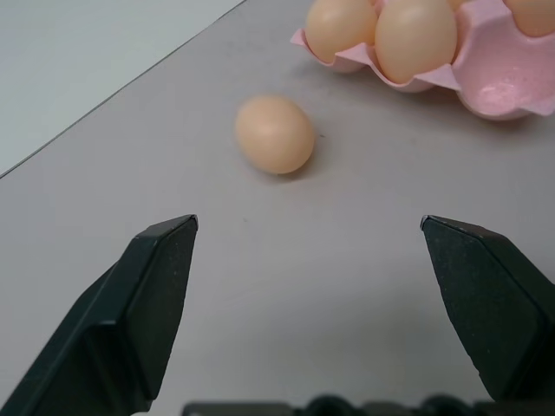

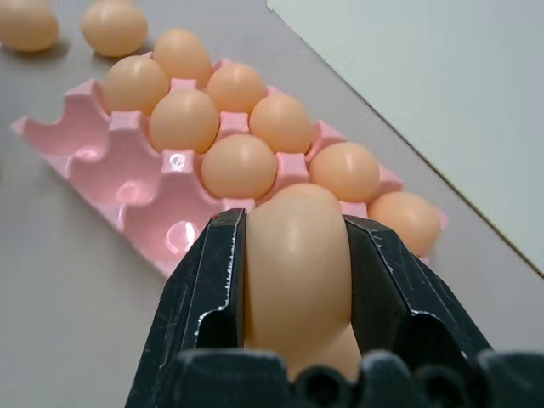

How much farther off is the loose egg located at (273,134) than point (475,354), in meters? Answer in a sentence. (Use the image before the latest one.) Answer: I'd say 0.091m.
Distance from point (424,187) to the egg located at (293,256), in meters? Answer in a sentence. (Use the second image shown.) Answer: I get 0.194m.
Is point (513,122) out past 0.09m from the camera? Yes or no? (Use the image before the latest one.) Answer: yes
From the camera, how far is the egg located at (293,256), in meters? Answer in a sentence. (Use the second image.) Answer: I'd estimate 0.079m.
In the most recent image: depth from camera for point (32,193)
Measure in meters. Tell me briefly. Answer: Estimated at 0.193m.
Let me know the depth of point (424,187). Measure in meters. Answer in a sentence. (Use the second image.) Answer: That's 0.240m.
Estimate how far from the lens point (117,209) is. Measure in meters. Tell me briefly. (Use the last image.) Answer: Depth: 0.162m.
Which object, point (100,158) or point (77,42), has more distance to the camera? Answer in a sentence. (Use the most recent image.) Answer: The more distant is point (77,42).
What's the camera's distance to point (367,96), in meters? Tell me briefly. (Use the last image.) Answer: About 0.287m from the camera.
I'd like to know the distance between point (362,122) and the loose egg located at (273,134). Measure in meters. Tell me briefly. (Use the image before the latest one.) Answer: roughly 0.054m
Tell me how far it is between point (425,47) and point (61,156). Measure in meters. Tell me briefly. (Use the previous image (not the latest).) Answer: Estimated: 0.251m.
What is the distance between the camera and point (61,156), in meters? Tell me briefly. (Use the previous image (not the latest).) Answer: Estimated at 0.253m.
